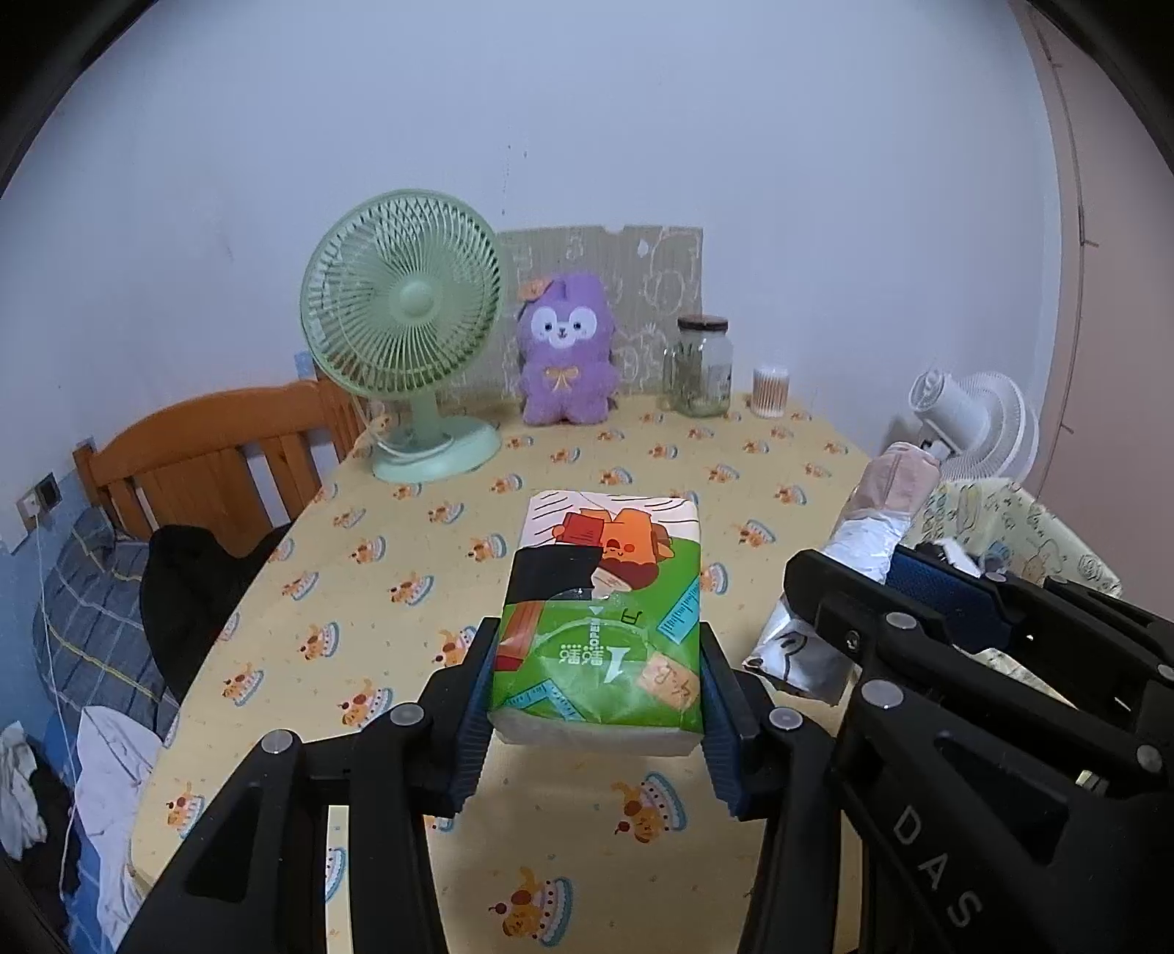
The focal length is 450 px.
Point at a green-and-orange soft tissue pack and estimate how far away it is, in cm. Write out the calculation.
Position in the image: (610, 617)
Endpoints: (501, 616), (698, 628)
Span in the image = sqrt((698 - 501)^2 + (628 - 616)^2) = 197 px
Real span ≈ 4.9 cm
Depth = focal length * real span / span in the image = 450 * 4.9 / 197 = 11.2 cm
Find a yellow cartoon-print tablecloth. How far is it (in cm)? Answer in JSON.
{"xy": [382, 588], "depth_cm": 34.4}
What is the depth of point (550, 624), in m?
0.106
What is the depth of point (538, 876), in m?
0.162
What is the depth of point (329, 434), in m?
0.685
